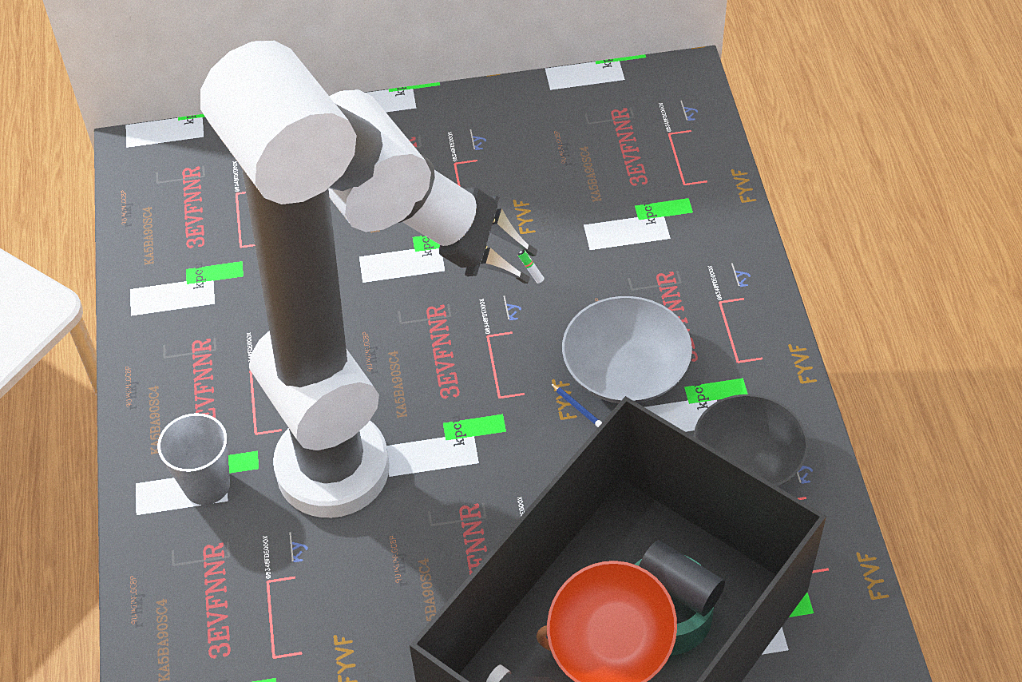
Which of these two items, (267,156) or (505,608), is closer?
(267,156)

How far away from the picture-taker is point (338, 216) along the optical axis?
2220 mm

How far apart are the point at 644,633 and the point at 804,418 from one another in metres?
0.414

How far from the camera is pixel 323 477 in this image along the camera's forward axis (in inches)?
75.39

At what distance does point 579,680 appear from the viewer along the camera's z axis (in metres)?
1.697

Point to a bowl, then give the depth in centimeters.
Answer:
(756, 435), 198.3 centimeters

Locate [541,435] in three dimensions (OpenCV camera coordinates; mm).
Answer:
(38, 116, 2000)

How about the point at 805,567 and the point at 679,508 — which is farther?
the point at 679,508

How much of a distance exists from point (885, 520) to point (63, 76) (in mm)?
2043

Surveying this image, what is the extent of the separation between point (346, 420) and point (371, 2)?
27.20 inches

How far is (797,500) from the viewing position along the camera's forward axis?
1.739 meters

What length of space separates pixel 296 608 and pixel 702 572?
467 millimetres

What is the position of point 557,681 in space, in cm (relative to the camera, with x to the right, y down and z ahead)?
(5.2, 37.7, 180.3)

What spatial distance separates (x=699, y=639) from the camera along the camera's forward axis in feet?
5.948

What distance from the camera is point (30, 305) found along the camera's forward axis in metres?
2.676

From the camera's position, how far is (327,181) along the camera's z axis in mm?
1518

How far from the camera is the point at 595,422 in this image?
2.001 meters
